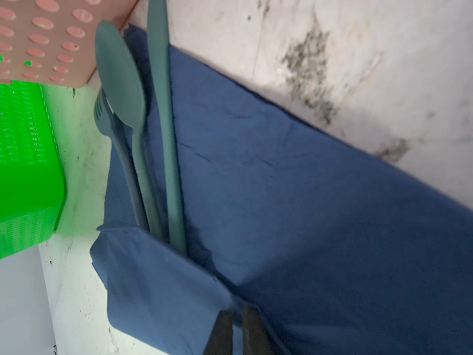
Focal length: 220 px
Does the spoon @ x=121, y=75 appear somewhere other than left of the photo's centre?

no

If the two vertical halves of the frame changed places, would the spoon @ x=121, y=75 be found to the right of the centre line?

yes

